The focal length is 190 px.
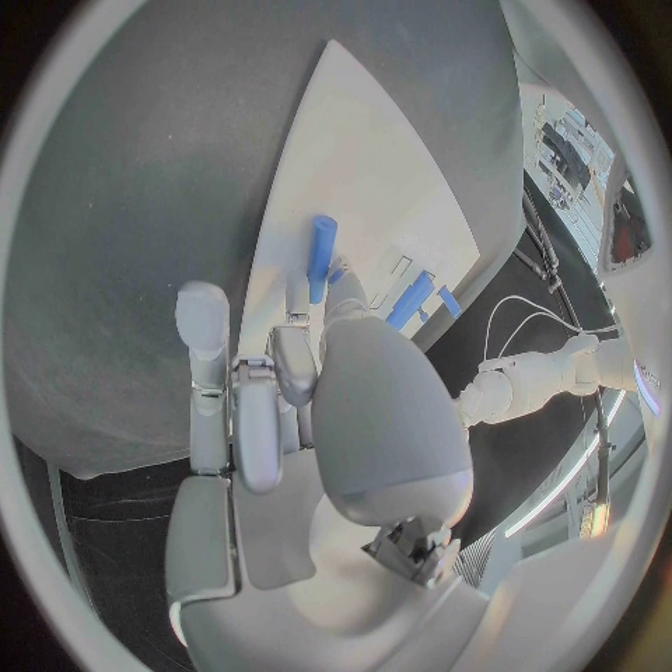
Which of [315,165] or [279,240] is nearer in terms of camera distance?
[315,165]

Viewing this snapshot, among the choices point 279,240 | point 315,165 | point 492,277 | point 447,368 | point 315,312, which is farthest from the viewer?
point 447,368

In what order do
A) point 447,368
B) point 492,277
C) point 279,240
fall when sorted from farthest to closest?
point 447,368, point 492,277, point 279,240

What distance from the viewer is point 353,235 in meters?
0.12

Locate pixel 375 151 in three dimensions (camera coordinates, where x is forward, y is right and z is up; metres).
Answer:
(0.087, 0.027, 0.084)

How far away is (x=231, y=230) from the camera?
87mm

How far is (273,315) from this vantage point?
142mm

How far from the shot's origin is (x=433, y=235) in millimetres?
167

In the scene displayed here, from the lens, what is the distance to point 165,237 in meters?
0.07

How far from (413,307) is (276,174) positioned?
0.17 m

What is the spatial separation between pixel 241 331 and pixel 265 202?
0.265 feet

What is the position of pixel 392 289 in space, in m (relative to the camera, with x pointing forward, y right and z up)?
(0.181, 0.064, 0.037)

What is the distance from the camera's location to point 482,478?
61.4 centimetres

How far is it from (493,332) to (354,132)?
2.577 feet

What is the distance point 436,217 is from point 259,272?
0.16 metres

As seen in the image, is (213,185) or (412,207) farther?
(412,207)

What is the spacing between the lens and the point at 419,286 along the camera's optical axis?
0.578 ft

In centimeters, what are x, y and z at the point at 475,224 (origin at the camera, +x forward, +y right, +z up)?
(19.6, 20.1, 12.2)

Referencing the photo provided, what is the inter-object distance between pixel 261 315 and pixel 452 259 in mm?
258

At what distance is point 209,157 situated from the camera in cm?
5.7

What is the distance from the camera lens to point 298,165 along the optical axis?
0.08 meters

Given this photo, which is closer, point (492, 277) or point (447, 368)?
point (492, 277)

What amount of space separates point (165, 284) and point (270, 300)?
7.0 cm
